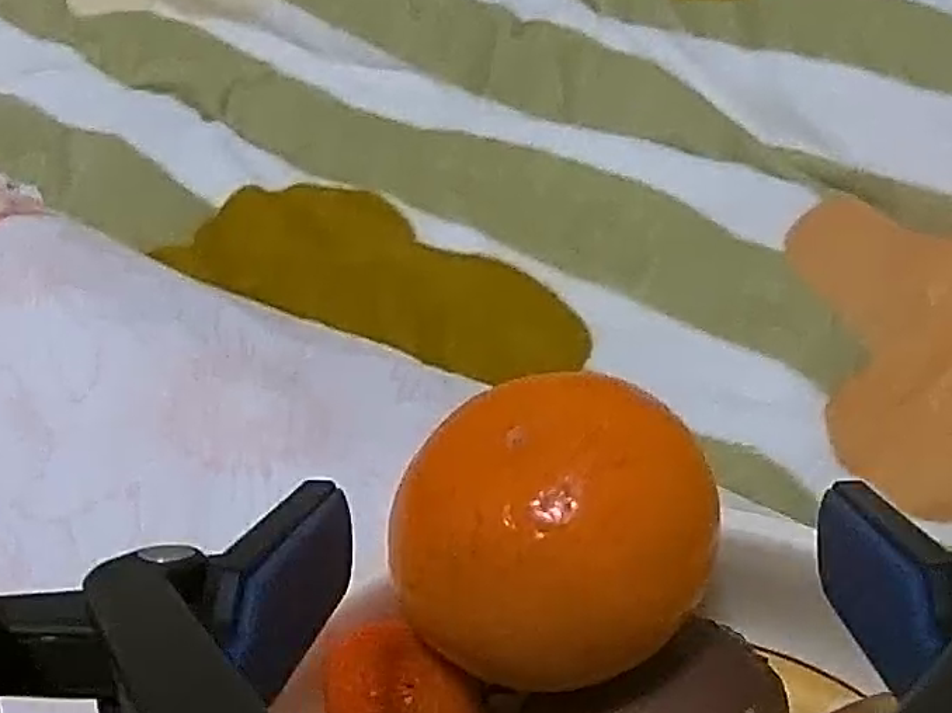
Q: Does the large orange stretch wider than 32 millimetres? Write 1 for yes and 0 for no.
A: 1
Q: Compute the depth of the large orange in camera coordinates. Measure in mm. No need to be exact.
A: 175
